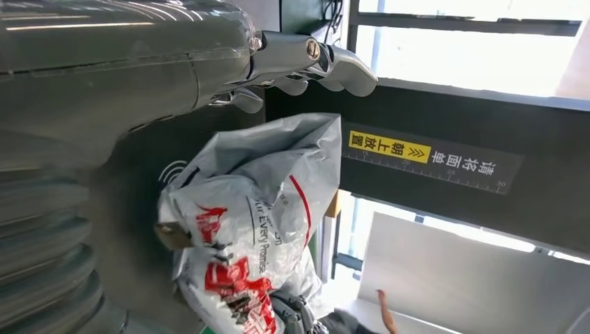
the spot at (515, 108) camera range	275mm
